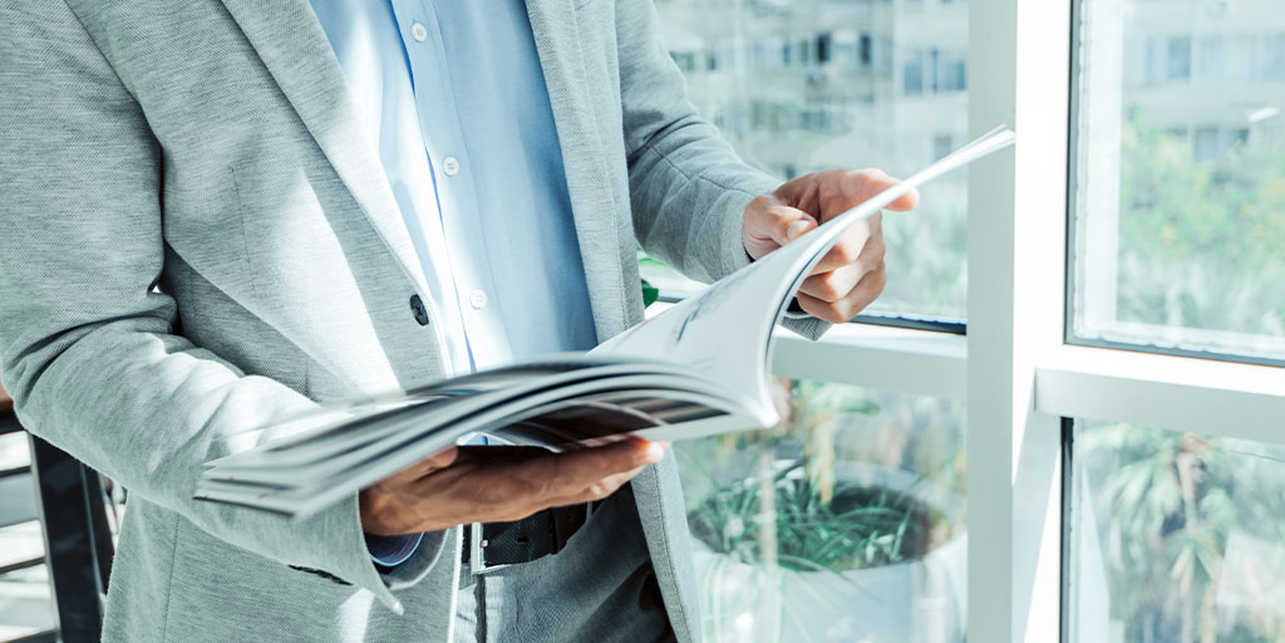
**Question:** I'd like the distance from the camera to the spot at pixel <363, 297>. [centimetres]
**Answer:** 96.0

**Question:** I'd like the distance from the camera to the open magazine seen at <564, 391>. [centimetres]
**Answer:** 64.2

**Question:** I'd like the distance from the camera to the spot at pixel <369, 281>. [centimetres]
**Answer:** 95.7

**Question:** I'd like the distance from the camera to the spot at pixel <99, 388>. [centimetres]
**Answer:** 88.5

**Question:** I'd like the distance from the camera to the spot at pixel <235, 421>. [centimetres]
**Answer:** 85.2

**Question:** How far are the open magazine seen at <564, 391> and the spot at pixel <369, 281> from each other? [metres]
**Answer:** 0.351

